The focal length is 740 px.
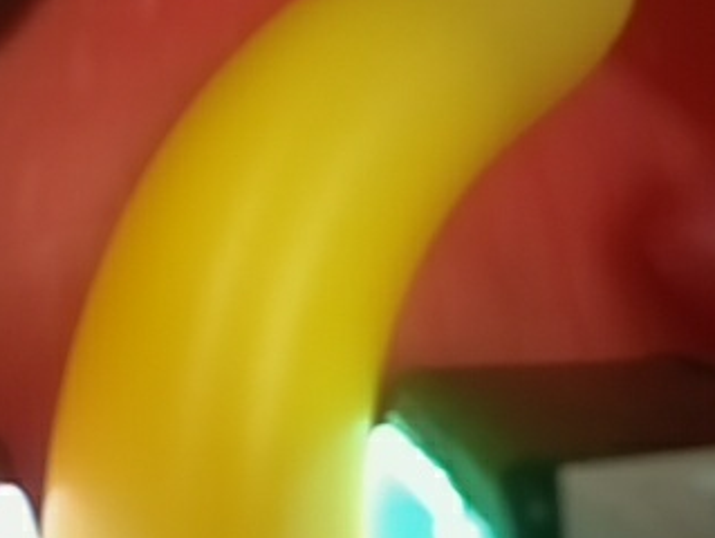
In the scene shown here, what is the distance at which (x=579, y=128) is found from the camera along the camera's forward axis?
0.094 m

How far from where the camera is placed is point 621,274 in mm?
94

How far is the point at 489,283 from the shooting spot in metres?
0.089

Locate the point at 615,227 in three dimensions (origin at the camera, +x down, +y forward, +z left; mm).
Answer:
(-5, 95, -31)

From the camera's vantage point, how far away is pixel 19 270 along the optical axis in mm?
75

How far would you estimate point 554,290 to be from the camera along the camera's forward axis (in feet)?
0.301

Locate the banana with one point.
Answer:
(258,301)

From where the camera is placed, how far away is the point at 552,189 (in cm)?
9.3

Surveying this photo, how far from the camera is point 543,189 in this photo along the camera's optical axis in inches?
3.64

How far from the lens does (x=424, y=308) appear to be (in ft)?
0.285
